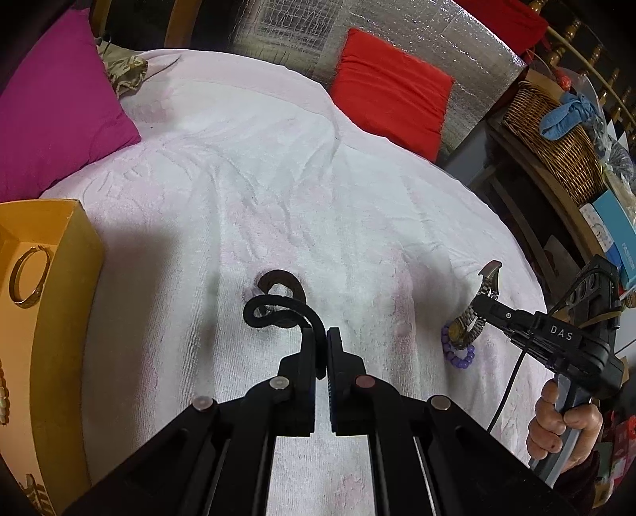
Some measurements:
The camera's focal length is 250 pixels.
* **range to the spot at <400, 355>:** 20.5 cm.
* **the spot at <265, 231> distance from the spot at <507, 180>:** 117.8 cm.
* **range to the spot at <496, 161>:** 81.3 cm.
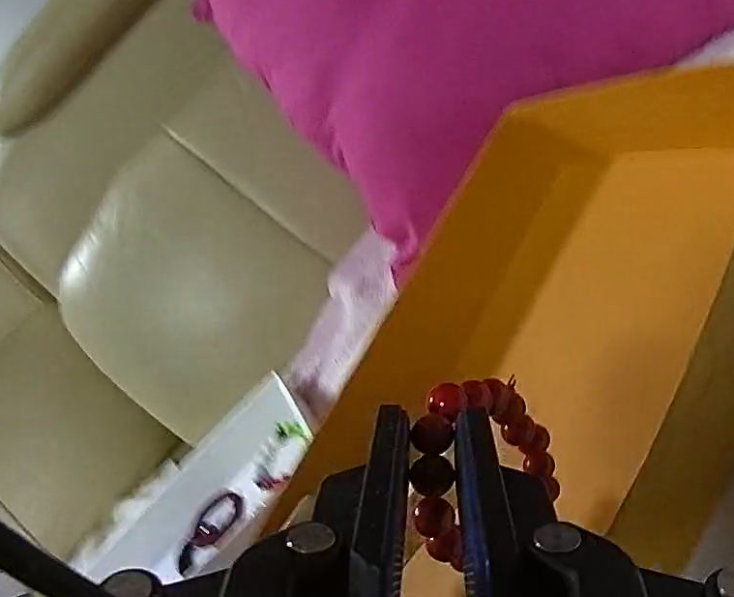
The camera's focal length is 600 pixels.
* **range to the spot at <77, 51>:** 59.6 cm.
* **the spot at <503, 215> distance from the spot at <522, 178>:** 2.9 cm.
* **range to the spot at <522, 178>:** 36.3 cm.
